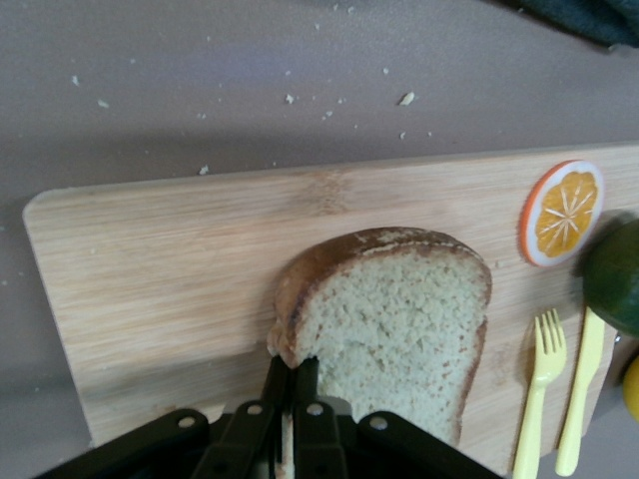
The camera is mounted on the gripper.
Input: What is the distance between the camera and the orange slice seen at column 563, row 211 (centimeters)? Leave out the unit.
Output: 20.0
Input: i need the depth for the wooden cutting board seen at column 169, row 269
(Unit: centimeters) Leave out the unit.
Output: 13.5
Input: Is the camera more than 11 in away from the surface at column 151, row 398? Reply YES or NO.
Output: NO
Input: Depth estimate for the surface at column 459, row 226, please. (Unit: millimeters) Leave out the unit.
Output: 181
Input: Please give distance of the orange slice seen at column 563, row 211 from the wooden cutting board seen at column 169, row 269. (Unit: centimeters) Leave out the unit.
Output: 19.2
